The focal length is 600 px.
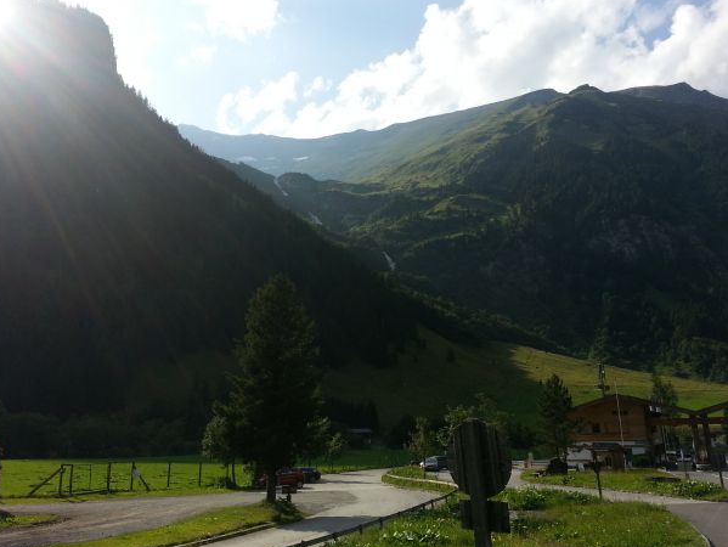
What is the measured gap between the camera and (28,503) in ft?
125

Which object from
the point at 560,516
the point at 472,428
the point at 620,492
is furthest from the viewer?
the point at 620,492

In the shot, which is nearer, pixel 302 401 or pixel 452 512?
pixel 452 512

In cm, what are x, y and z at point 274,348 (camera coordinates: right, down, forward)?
(-557, 466, 3721)

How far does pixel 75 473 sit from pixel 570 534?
6238 cm

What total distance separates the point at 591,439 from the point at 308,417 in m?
54.7

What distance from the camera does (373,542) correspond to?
18857 mm

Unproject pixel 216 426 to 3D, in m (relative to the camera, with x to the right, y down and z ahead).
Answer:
(-9.32, 9.69, 38.13)

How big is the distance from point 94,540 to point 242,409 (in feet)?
45.5

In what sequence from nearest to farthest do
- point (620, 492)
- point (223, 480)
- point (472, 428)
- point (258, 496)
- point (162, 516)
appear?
point (472, 428) → point (162, 516) → point (620, 492) → point (258, 496) → point (223, 480)

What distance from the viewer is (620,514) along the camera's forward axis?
2363 cm

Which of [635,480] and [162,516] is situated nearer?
[162,516]

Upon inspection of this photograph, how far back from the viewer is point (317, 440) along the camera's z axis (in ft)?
120

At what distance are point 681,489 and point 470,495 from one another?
109 feet

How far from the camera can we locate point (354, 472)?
80.0 m

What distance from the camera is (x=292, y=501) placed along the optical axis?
133ft

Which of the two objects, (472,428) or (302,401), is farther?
(302,401)

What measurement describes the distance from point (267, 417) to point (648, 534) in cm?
2239

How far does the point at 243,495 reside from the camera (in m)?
46.1

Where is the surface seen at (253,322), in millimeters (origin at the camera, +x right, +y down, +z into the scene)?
(-6929, 3117, 37667)

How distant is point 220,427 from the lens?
3672 centimetres

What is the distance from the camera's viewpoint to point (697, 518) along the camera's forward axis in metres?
24.3

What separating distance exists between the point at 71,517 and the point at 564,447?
51889 mm
